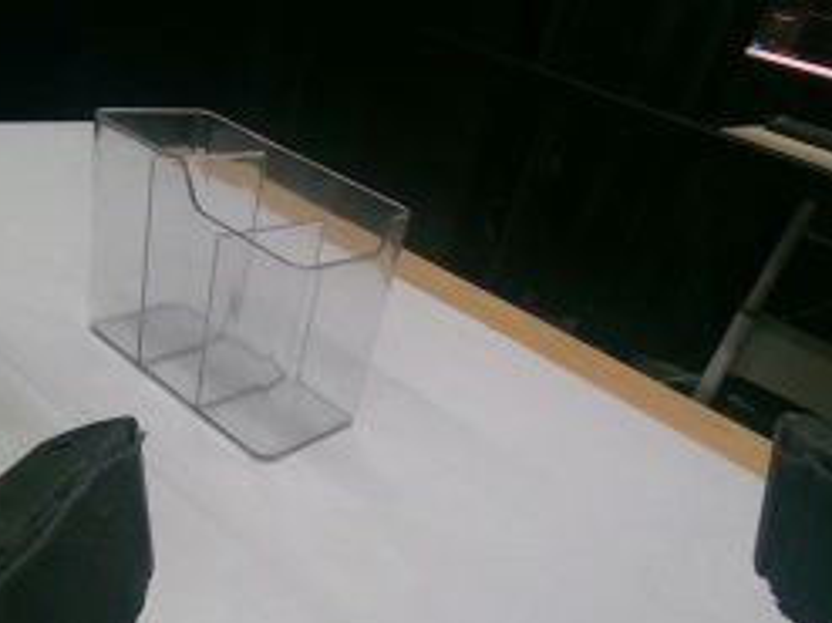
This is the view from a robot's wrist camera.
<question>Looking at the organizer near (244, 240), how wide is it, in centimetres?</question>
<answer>13.0 cm</answer>
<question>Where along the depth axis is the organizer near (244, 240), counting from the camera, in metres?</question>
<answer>0.263 m</answer>
